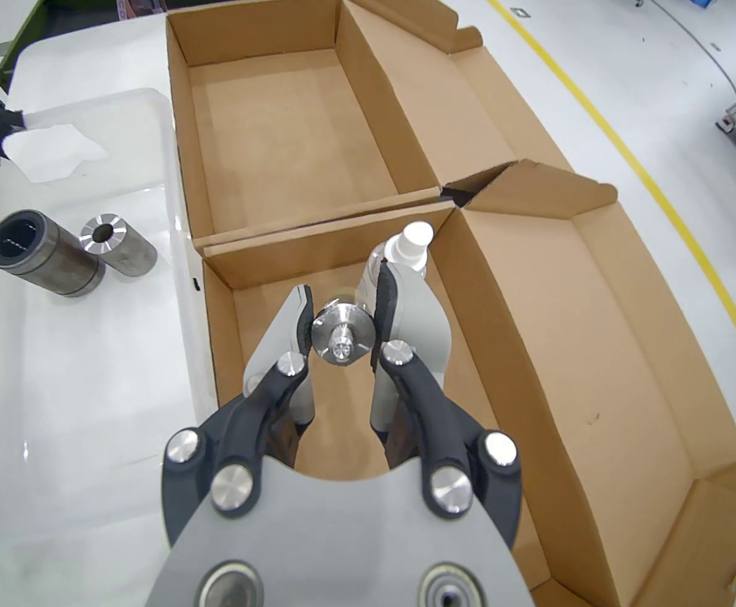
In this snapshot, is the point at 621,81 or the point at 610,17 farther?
the point at 610,17

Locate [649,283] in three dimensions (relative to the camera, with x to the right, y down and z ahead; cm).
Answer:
(32.5, -2.3, 32.9)

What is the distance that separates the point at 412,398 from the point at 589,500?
210 mm

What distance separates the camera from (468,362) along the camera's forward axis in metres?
0.280

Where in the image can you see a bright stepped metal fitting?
[343,335]

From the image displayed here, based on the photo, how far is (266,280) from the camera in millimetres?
269

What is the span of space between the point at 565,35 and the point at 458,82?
2.223m

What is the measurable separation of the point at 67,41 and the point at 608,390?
0.799 meters

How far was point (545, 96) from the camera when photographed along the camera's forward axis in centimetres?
140.2

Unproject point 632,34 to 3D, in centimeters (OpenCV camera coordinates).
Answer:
(203.4, -204.1, 193.0)

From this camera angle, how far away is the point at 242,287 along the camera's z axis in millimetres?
267

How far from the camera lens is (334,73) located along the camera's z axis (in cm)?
36.9

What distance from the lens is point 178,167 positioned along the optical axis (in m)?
0.205

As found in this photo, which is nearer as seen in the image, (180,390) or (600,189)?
(180,390)

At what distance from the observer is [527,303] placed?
24.2 cm

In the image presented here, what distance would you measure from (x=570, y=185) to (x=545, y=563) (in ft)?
1.120

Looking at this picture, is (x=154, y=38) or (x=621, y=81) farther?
(x=621, y=81)

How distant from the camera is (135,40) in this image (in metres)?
0.351
